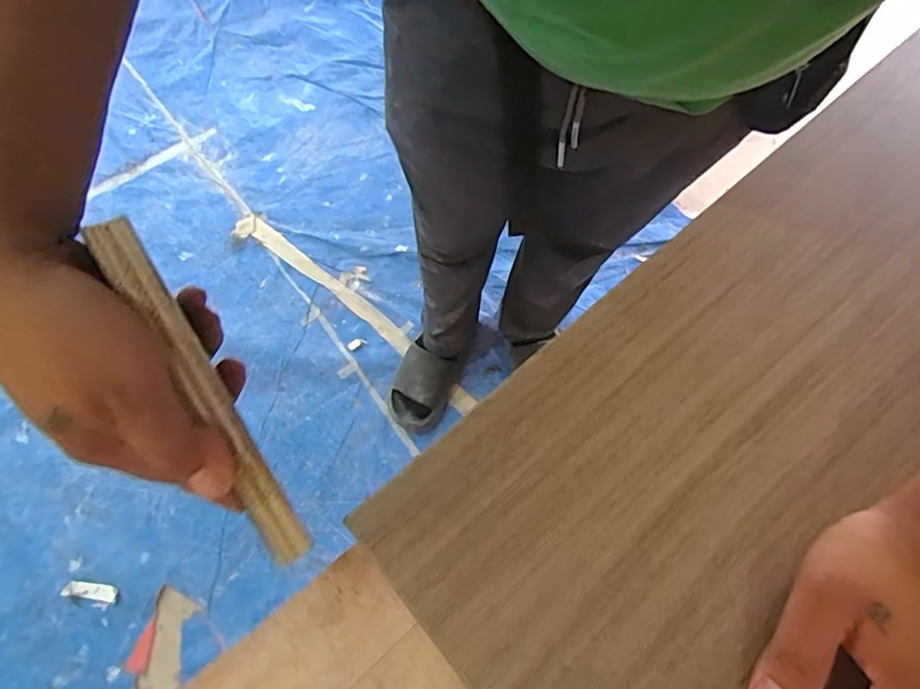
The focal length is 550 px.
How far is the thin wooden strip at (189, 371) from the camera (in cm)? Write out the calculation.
Edge pixels: (100, 222), (301, 557)
True size ≈ 17.7 cm
Size in pixels = √((301 - 100)² + (557 - 222)²) = 391 px
Distance = focal length × true size / size in pixels = 550 × 17.7 / 391 = 24.9 cm
